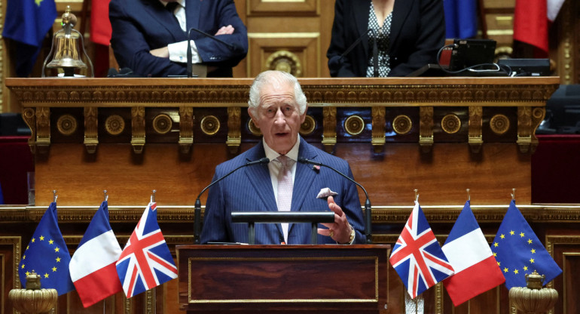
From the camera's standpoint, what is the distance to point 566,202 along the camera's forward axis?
10.4 m

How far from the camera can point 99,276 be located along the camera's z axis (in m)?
8.36

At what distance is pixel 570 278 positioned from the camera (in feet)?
29.2

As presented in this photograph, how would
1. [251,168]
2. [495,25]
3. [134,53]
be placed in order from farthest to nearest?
[495,25], [134,53], [251,168]

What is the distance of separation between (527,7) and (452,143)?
16.2ft

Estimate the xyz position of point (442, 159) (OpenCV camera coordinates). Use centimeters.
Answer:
(77, 1, 904)

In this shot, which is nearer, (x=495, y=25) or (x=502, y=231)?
(x=502, y=231)

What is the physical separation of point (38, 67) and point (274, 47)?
1928mm

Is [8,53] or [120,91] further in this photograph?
[8,53]

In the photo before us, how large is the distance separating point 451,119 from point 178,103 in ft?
4.52

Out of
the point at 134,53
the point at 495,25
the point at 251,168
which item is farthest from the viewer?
the point at 495,25

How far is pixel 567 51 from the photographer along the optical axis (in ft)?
46.4

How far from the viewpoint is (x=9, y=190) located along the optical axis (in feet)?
36.7

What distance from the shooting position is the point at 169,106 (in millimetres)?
9039

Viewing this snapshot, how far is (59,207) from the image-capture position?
28.8 ft

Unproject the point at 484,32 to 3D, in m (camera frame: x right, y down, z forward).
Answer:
(1.55, -0.99, 14.22)

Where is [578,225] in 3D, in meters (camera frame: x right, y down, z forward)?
(1.44, 0.34, 8.95)

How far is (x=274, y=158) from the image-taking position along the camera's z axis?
7.83m

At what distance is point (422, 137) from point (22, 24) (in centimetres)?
561

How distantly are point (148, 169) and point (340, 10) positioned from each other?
7.60 ft

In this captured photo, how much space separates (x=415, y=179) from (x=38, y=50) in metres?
5.66

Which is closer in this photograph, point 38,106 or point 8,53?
point 38,106

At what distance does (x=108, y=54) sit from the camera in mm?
14266
